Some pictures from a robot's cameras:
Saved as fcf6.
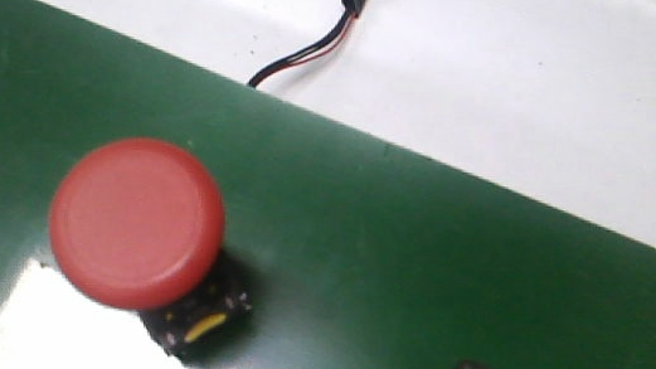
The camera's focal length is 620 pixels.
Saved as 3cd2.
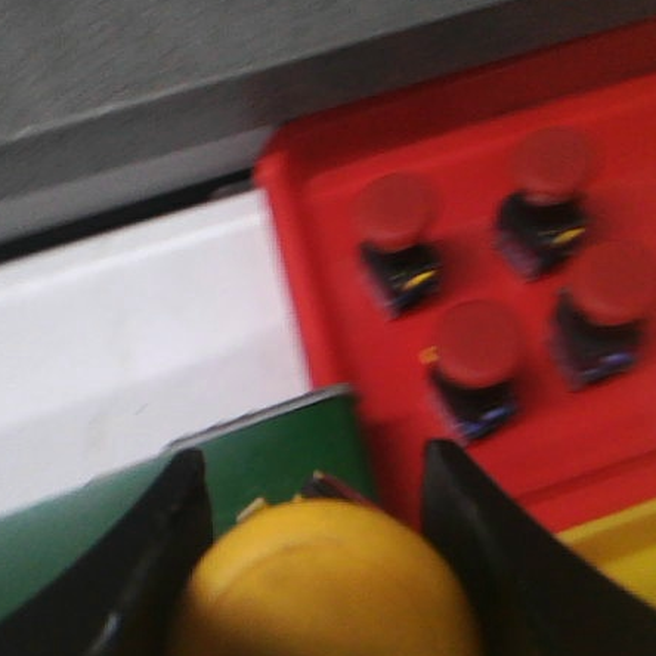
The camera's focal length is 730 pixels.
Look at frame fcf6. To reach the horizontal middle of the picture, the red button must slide right.
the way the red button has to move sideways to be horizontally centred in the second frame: left.
